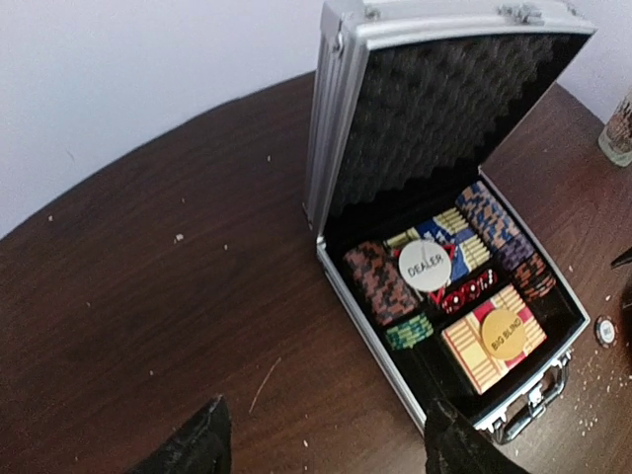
(1) How far is the yellow BIG BLIND disc laterally from where the fingertips are?
Solution: Best guess: 153mm to the right.
(2) How far forward must the end effector still travel before its fingertips draw even with the yellow BIG BLIND disc?
Solution: Around 138mm forward.
